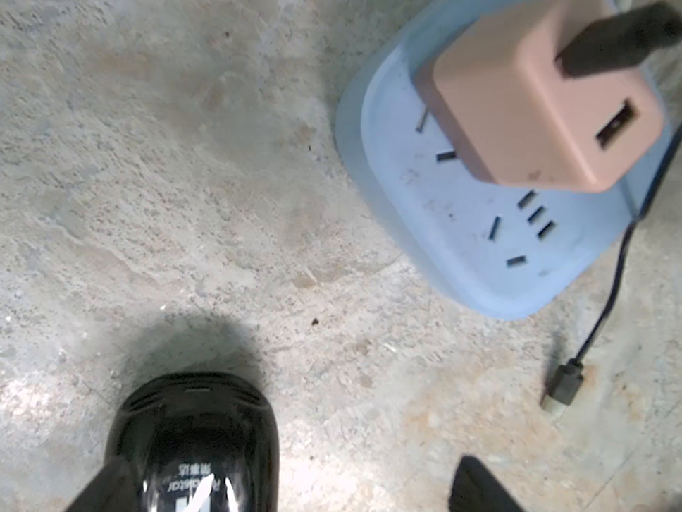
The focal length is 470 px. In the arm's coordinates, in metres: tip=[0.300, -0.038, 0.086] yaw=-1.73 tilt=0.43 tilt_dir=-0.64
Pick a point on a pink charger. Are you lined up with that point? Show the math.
Pink charger: pixel (539, 96)
Spot straight below the gripper: (247, 336)
Offset right in the picture ≈ 0.054 m
Offset up in the picture ≈ 0.072 m
Picture right, in the arm's axes = (cos(yaw), sin(yaw)) = (cos(-1.73), sin(-1.73)) = (-0.159, -0.987)
Picture up, in the arm's axes = (-sin(yaw), cos(yaw)) = (0.987, -0.159)
Move = offset right × picture right + offset up × picture up = 0.054 × (-0.159, -0.987) + 0.072 × (0.987, -0.159) = (0.062, -0.065) m
New position = tip + move = (0.300, -0.038) + (0.062, -0.065) = (0.362, -0.103) m
Length of the move = √(0.062² + (-0.065)²) = 0.090 m
Lined up (within 0.02 m)? 0.090 ≥ 0.02, so no
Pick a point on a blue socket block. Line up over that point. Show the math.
Blue socket block: pixel (464, 226)
Spot straight below the gripper: (247, 336)
Offset right in the picture ≈ 0.066 m
Offset up in the picture ≈ 0.039 m
Picture right, in the arm's axes = (cos(yaw), sin(yaw)) = (cos(-1.73), sin(-1.73)) = (-0.159, -0.987)
Picture up, in the arm's axes = (-sin(yaw), cos(yaw)) = (0.987, -0.159)
Move = offset right × picture right + offset up × picture up = 0.066 × (-0.159, -0.987) + 0.039 × (0.987, -0.159) = (0.028, -0.071) m
New position = tip + move = (0.300, -0.038) + (0.028, -0.071) = (0.328, -0.109) m
Length of the move = √(0.028² + (-0.071)²) = 0.076 m
Lined up before moving (within 0.02 m)? 0.076 ≥ 0.02, so no
